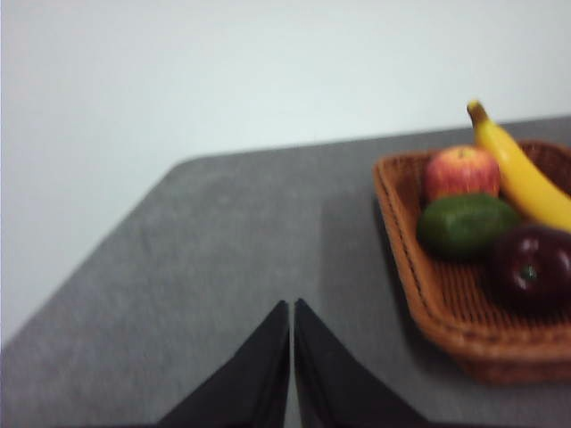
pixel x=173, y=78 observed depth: 68 centimeters
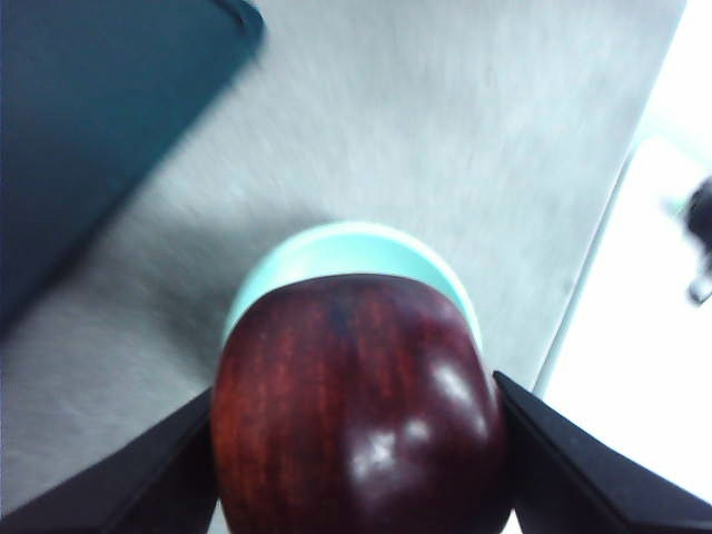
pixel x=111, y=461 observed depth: 8 centimeters
